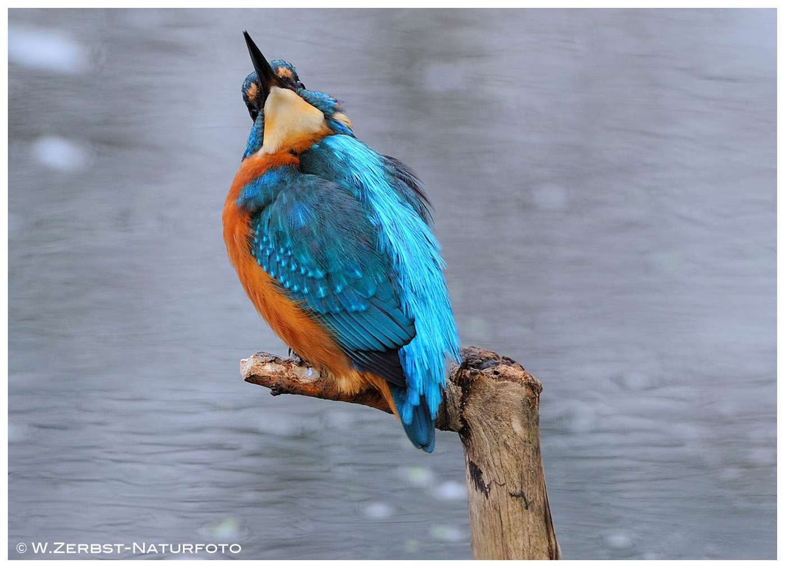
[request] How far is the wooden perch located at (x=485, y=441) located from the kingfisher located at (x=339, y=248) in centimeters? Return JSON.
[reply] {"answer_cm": 7.9}
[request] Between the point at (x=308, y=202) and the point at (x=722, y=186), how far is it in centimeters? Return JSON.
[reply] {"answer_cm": 21.4}
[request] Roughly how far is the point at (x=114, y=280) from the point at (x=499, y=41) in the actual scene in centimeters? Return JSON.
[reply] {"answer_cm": 19.8}
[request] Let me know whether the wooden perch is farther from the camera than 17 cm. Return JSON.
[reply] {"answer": true}
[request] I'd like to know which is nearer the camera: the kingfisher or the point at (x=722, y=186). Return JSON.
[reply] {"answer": "kingfisher"}
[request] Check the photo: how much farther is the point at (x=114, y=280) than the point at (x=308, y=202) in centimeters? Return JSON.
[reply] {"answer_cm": 12.7}
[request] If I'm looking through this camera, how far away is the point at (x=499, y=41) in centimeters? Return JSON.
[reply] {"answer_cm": 51.5}
